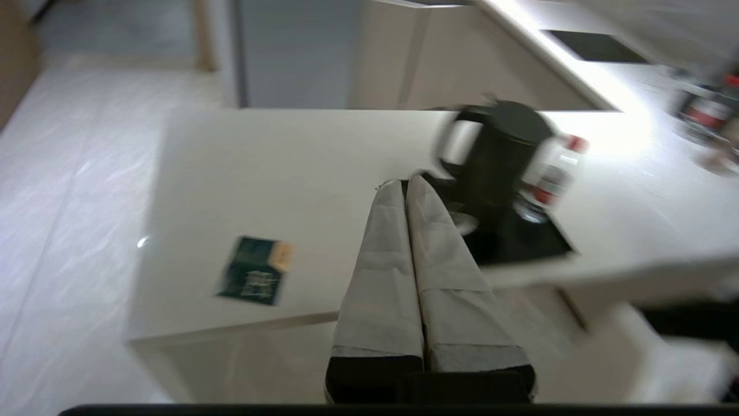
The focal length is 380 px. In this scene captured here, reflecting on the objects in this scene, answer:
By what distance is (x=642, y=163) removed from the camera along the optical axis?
1072 millimetres

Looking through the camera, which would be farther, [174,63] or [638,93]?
[174,63]

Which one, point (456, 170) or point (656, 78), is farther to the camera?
point (656, 78)

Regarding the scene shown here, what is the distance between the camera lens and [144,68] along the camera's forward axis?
8.022 ft

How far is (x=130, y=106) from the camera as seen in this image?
2194mm

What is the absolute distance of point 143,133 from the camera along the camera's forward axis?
81.70 inches

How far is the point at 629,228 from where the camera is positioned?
2.893ft

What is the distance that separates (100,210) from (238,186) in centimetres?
136.0

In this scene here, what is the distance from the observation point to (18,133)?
1.95 metres

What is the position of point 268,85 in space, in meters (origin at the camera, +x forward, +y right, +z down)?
(2.036, -0.549, -0.694)

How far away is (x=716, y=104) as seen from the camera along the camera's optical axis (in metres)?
1.15

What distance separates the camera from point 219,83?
243.9cm

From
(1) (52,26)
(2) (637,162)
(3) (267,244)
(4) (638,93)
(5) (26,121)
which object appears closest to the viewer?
(3) (267,244)

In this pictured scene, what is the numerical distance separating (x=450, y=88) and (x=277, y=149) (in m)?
1.81

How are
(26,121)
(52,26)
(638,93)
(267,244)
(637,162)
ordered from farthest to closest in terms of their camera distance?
1. (52,26)
2. (26,121)
3. (638,93)
4. (637,162)
5. (267,244)

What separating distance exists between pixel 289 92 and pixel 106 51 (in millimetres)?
1444

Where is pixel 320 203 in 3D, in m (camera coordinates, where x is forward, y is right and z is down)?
(0.790, -0.103, -0.020)

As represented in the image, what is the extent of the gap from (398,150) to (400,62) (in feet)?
4.70

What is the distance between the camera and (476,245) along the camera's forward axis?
78.6 cm

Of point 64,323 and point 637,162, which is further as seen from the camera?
point 64,323

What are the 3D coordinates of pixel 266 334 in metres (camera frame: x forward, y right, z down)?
(0.606, -0.167, 0.197)

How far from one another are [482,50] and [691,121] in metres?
1.12

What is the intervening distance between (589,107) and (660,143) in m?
0.36
